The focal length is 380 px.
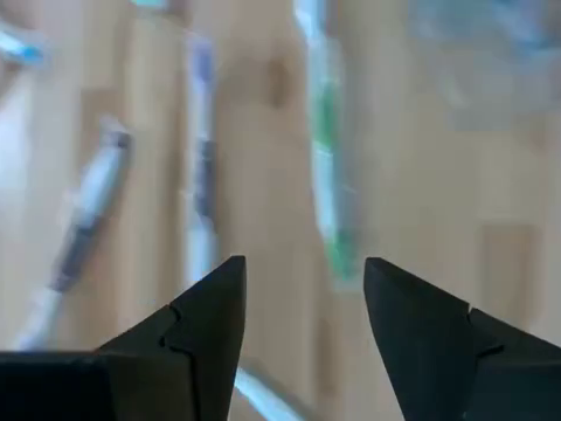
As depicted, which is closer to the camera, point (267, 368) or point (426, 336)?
point (426, 336)

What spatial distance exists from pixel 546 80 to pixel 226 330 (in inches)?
9.46

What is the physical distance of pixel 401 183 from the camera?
9.10 inches

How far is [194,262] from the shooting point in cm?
24.4

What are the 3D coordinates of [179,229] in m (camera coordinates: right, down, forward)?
(-0.068, 0.013, 0.254)

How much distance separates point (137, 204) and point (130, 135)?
50 mm

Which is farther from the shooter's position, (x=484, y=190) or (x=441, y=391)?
(x=484, y=190)

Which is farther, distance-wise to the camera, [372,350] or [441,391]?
[372,350]

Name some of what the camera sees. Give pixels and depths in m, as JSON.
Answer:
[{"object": "slim pastel toothbrushes", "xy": [200, 152], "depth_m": 0.254}]

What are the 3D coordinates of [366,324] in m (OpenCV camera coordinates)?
(0.051, 0.068, 0.227)

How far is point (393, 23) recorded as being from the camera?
24.1 cm

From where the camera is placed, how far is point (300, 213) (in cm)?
24.0

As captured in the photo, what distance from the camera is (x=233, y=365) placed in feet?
0.289

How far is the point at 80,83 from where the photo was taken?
0.279 m

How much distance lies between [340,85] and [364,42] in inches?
1.23

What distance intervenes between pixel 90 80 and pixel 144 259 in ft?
0.463

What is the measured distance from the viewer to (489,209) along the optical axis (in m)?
0.221

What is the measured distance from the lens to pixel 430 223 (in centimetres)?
22.6
